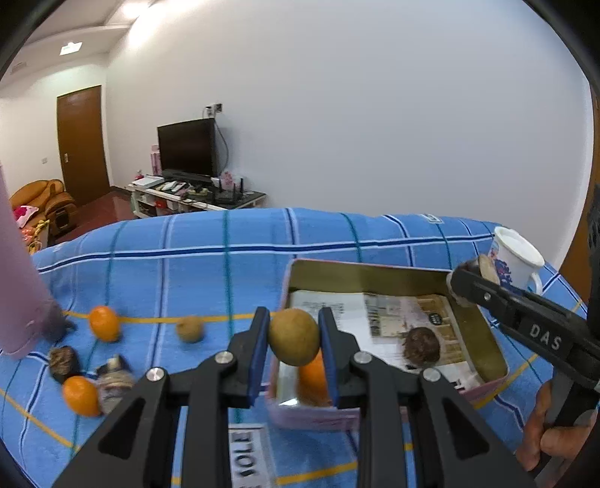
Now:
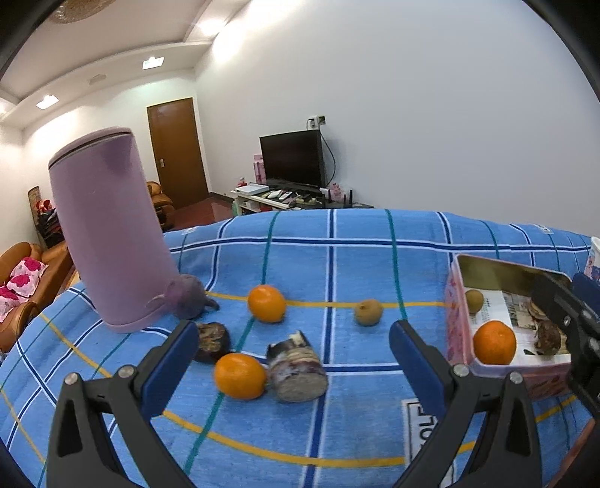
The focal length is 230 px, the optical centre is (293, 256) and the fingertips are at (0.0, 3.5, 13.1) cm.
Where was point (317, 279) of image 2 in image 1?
[151, 294]
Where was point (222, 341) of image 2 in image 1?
[70, 364]
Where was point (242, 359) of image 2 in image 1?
[80, 382]
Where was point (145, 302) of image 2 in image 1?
[23, 329]
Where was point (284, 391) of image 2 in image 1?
[108, 411]
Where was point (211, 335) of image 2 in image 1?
[62, 359]
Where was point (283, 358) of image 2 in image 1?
[101, 382]
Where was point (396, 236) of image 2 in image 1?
[230, 241]
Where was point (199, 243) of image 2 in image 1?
[63, 261]
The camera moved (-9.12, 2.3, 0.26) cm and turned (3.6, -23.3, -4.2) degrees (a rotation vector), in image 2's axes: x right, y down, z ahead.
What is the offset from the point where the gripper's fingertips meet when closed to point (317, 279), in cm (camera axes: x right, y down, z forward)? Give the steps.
In image 1: (151, 294)
Lens distortion: too large to triangulate
Depth: about 26.0 cm
Right of the camera = (x - centre x) * depth / focal length = (317 - 293) * 26.0 / 230 = 2.7 cm
Down from the camera = (y - centre y) * depth / focal length = (279 - 256) * 26.0 / 230 = 2.6 cm
From the fingertips = (right, down, depth) - fingertips = (2.7, 2.6, 26.0) - (0.0, 3.5, 13.1) = (2.7, -0.9, 12.9) cm
Between the fingers? no
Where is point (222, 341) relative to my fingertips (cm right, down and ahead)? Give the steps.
In image 1: (70, 364)
Lens distortion: too large to triangulate
Depth: about 18.2 cm
Right of the camera: about -6.2 cm
Down from the camera: about 7.3 cm
From the fingertips = (right, down, depth) - fingertips = (-6.2, 7.3, 18.2) - (0.0, 3.5, 13.1) = (-6.2, 3.8, 5.1) cm
Between the fingers? no
